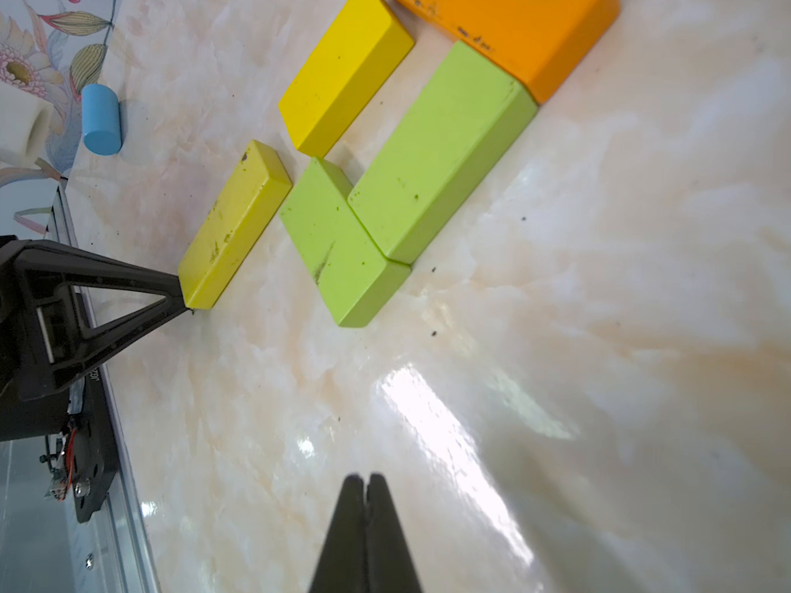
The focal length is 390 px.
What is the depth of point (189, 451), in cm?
22.4
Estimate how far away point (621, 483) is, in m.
0.09
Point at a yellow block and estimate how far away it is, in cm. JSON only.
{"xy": [257, 187], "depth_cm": 18.3}
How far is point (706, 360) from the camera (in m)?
0.09
